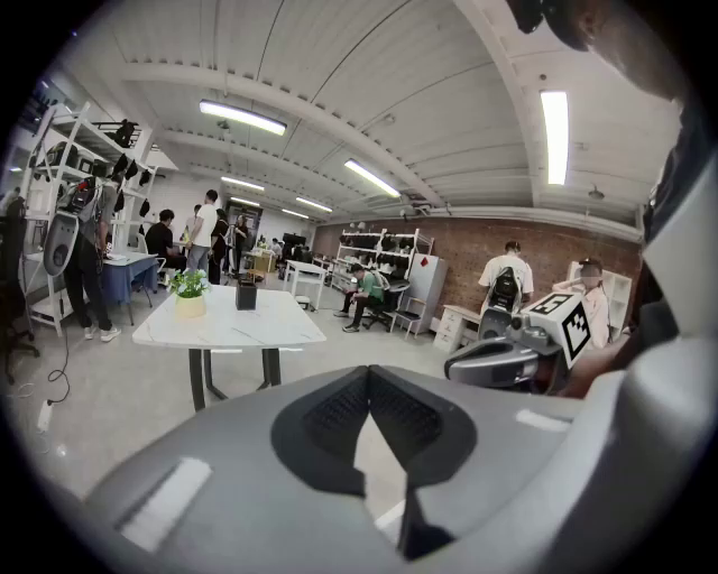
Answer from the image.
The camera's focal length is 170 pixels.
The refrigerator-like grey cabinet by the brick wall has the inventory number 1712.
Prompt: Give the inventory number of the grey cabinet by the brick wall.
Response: 1712

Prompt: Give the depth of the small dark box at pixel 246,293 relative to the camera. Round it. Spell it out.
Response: seventy-one centimetres

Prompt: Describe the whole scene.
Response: This is a fisheye view of a large indoor workspace with a white ceiling, long bright lights and a brick wall. Several people stand or sit around the room among tables and shelving, and some wear backpack-like gear. A white table stands in front of a grey gripper with black fingers.

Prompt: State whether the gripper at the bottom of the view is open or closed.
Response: Closed, with the fingertips touching

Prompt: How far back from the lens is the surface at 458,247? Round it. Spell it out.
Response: three hundred seventeen centimetres

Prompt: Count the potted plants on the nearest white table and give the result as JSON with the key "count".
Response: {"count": 1}

